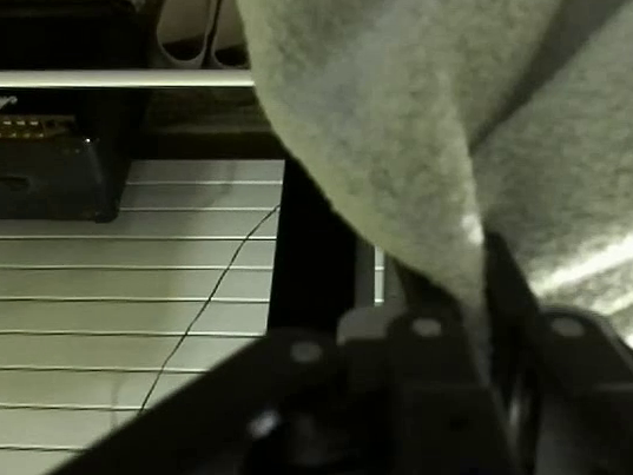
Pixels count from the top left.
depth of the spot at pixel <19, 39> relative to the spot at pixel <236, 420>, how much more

1.53 metres

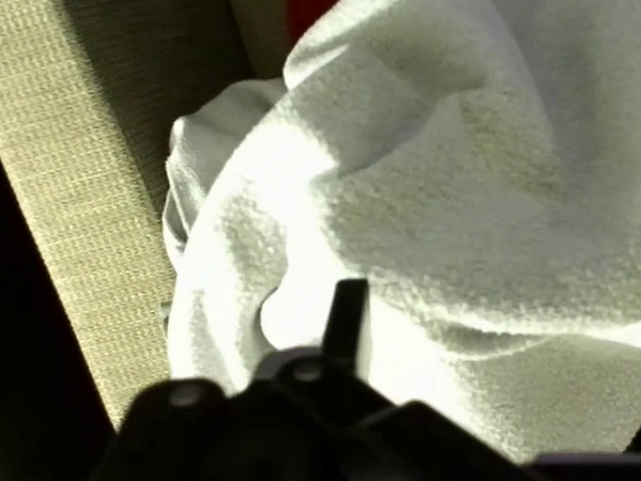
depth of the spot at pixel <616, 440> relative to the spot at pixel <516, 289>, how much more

0.10 metres

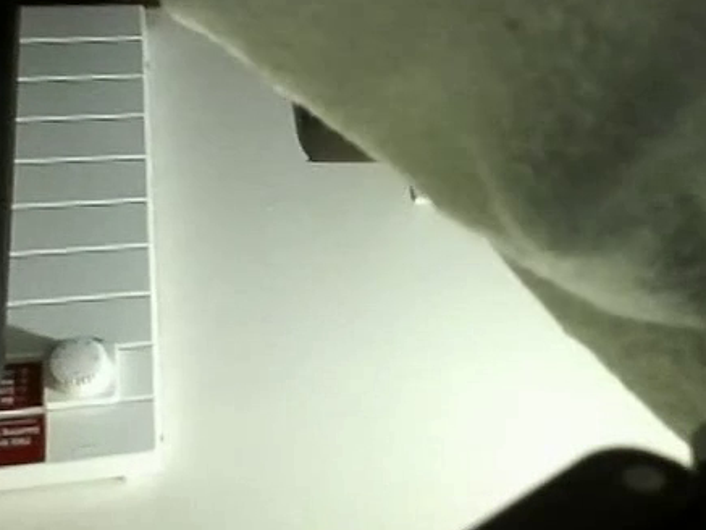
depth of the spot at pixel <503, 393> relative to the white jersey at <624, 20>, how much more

1.37 metres

